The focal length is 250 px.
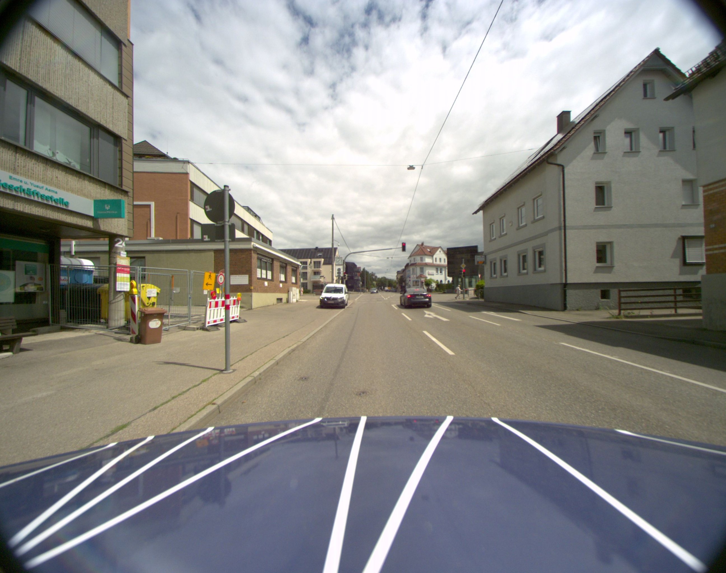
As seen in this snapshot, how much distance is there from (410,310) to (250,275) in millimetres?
10639

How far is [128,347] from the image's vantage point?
21.5ft

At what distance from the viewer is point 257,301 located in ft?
55.9

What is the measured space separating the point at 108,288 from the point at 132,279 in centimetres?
331

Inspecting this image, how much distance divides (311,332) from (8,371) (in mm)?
6579

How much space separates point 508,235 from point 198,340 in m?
19.6

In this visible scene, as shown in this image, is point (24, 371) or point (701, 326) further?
point (701, 326)

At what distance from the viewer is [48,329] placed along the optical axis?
7.56 meters

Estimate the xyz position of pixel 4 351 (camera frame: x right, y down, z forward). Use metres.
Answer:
(-7.09, 1.22, 5.02)

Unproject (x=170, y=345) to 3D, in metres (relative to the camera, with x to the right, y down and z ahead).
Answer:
(-5.36, 1.55, 7.03)

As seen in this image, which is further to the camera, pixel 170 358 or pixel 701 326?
pixel 701 326

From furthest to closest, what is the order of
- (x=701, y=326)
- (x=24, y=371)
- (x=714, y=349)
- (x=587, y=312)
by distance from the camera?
(x=587, y=312) > (x=701, y=326) > (x=714, y=349) > (x=24, y=371)

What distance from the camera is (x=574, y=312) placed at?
12944 mm

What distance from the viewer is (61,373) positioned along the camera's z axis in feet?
15.5

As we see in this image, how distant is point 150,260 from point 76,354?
13.3 m

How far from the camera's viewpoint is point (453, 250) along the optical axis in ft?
177

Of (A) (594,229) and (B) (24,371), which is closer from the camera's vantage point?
(B) (24,371)

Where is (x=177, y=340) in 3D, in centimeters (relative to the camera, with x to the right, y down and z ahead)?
(-565, 155, 771)

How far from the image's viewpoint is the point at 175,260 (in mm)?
16529

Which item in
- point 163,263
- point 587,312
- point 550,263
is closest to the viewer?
point 587,312

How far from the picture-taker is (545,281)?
1457 centimetres

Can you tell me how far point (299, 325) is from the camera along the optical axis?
36.3 ft

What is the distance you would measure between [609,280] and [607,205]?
13.0 ft
